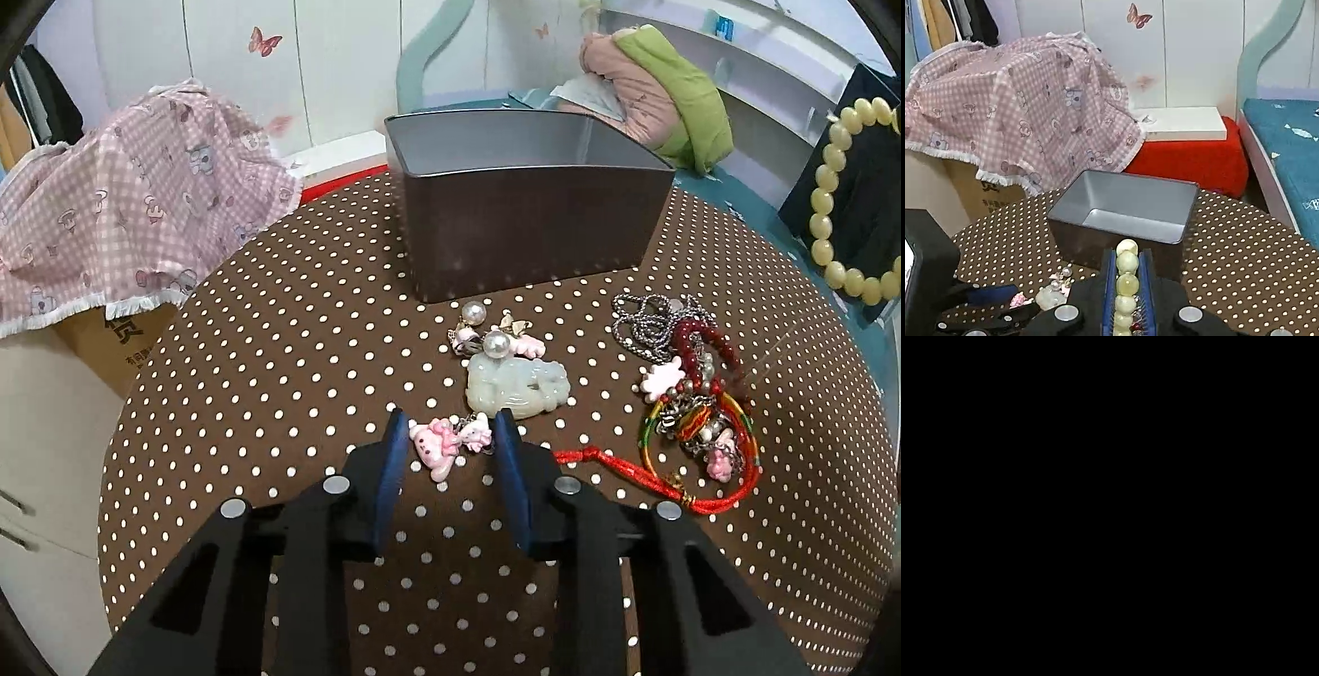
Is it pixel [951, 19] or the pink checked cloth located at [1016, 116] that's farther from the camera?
pixel [951, 19]
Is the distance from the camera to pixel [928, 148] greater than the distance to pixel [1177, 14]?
no
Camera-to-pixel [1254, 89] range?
about 137 centimeters
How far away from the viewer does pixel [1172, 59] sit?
about 141 centimeters
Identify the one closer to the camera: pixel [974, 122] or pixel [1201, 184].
pixel [974, 122]
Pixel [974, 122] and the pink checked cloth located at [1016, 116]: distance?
about 19 centimeters
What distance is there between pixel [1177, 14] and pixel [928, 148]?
about 124 centimeters
